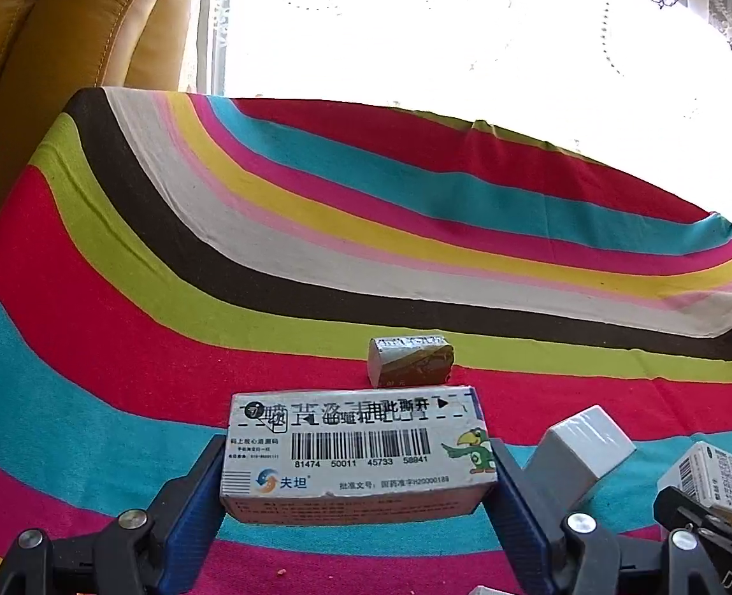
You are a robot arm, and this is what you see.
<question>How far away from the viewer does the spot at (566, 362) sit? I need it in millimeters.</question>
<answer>That's 279 millimeters.</answer>
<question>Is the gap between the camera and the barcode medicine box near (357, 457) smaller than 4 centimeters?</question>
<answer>no</answer>
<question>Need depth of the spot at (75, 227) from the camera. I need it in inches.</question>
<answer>7.3 inches.</answer>
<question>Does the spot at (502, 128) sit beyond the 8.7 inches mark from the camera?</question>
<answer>yes</answer>
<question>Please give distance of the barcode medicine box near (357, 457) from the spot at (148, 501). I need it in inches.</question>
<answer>Around 4.7 inches, point to point.</answer>
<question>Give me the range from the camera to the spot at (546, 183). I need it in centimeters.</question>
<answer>The camera is 48.1 centimeters from the spot at (546, 183).</answer>
